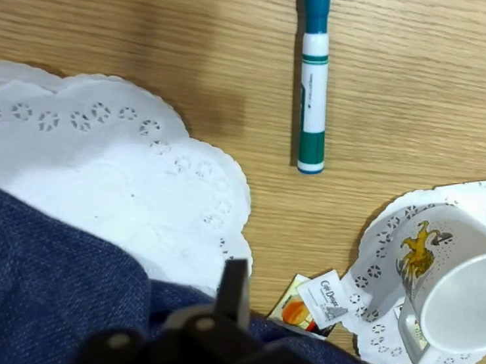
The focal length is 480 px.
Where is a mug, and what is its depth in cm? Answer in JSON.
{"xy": [456, 258], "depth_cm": 33.2}
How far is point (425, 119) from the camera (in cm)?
36.7
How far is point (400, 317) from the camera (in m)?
0.454
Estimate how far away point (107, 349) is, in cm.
10.3
